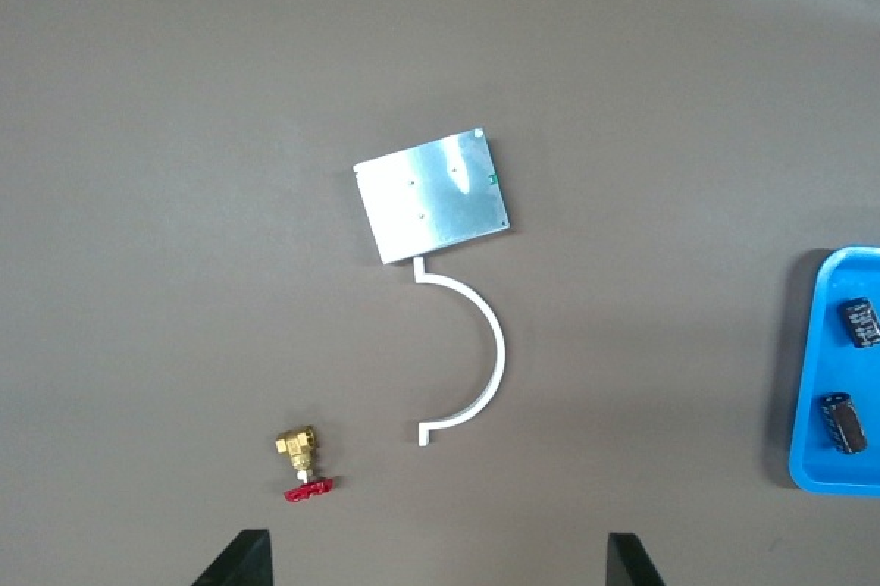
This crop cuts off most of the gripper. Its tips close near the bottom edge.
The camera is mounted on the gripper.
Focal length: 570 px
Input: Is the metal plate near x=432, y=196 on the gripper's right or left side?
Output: left
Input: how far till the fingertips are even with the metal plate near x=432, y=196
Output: approximately 40.4 cm
